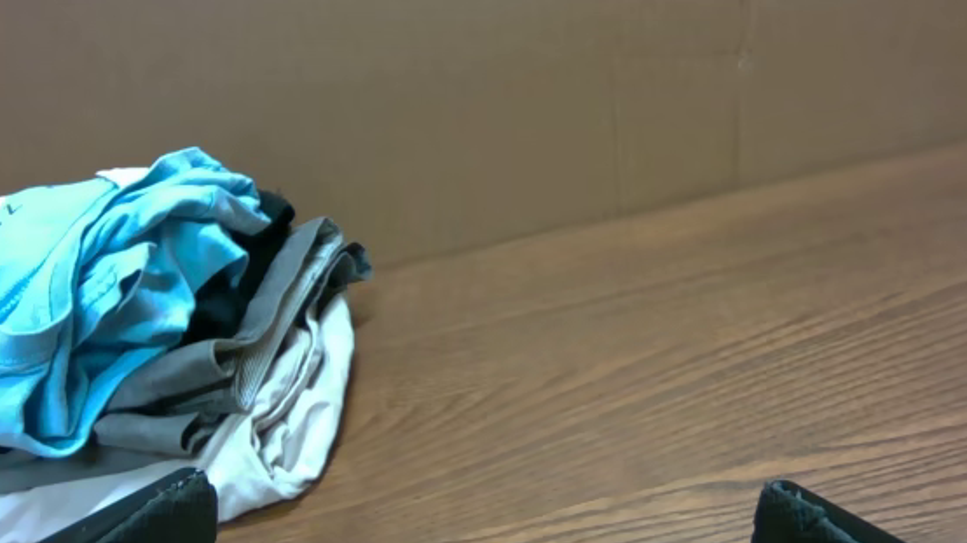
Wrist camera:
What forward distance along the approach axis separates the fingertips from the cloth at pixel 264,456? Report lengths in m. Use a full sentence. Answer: Measured along the approach axis, the fingertips are short of the cloth at pixel 264,456 by 0.198 m.
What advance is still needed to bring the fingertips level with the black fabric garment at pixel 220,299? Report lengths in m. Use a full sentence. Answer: Ignoring sideways offset, the black fabric garment at pixel 220,299 is ahead of the fingertips along the gripper's pointing direction by 0.249 m.
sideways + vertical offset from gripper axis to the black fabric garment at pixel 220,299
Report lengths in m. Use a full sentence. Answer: The alignment correction needed for the black fabric garment at pixel 220,299 in the end effector's frame is 0.169 m left and 0.084 m down.
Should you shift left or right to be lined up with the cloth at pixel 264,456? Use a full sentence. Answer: In the photo, the cloth at pixel 264,456 is found to the left of the gripper.
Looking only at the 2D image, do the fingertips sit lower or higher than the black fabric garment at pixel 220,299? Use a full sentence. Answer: In the 2D image, the fingertips appear lower than the black fabric garment at pixel 220,299.
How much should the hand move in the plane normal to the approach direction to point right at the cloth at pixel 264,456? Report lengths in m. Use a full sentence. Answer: Aligning the claw with the cloth at pixel 264,456 in gripper coordinates takes 0.138 m left and 0.166 m down.
